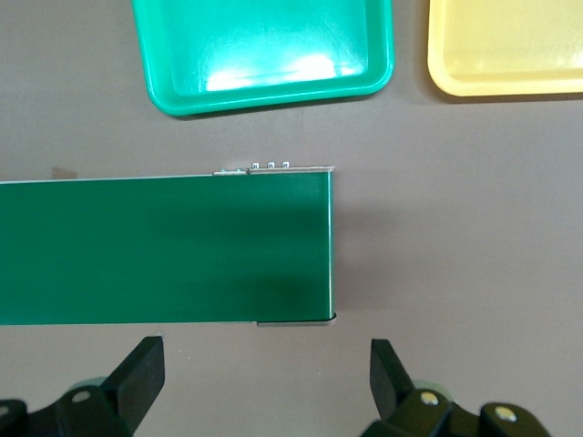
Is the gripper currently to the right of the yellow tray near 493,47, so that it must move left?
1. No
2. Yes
1

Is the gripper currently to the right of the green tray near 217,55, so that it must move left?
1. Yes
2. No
1

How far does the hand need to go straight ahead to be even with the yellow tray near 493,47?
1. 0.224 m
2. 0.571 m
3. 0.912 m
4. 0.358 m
1

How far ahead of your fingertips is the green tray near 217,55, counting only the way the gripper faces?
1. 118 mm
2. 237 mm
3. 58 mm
2

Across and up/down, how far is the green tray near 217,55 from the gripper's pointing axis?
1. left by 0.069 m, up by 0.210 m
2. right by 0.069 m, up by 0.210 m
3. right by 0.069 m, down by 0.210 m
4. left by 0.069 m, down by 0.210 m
1

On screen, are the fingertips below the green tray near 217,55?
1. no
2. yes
2

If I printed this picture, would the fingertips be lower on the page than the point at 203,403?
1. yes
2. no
2

